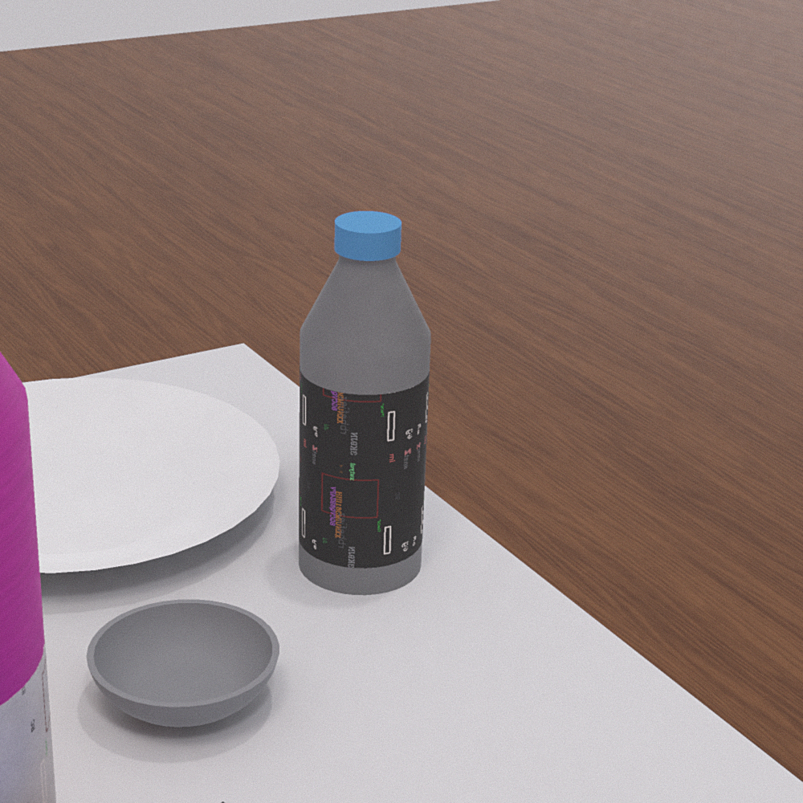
> Give me a length estimate for the bottle at [363, 417]. [metres] Reply in plain English.
That's around 0.183 m.
> Tell me how wide the bottle at [363, 417] is. [metres] Reply in plain English.
Approximately 0.059 m.
> depth of the bowl at [183, 661]
[metres] Reply in plain English.
I'd estimate 0.747 m.
